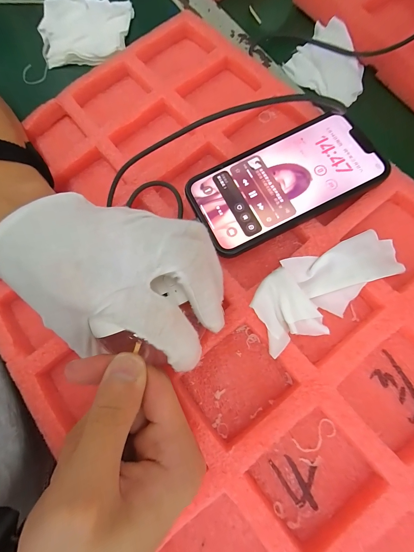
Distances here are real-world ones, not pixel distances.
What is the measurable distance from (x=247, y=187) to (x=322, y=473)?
205 mm

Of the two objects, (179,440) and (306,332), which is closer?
(179,440)

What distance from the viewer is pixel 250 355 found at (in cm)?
18.7

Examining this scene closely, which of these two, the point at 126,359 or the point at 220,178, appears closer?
the point at 126,359

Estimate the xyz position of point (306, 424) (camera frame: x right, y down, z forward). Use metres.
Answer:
(0.068, 0.102, 0.172)

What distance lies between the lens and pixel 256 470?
16.9 centimetres

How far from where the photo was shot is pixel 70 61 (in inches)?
11.86

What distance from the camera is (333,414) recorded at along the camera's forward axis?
0.160m

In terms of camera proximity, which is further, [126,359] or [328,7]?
[328,7]

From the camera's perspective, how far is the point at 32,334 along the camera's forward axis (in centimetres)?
21.2

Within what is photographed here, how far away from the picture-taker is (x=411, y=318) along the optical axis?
0.169 meters

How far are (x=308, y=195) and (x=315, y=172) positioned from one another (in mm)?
22

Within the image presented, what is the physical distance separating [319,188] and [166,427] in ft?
0.617

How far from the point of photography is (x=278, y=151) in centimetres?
20.3

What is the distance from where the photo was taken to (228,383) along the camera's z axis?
184mm

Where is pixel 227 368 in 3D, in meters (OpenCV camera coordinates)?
(0.015, 0.069, 0.186)

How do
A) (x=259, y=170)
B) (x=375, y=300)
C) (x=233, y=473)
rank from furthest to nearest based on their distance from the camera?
1. (x=259, y=170)
2. (x=375, y=300)
3. (x=233, y=473)

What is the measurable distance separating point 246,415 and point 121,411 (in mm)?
97

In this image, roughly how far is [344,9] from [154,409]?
0.479 m

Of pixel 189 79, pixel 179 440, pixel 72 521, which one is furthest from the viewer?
pixel 189 79

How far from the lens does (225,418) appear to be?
0.178m

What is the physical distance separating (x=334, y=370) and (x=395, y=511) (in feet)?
0.258

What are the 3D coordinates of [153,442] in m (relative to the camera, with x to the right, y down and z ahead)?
(-0.026, 0.081, 0.122)
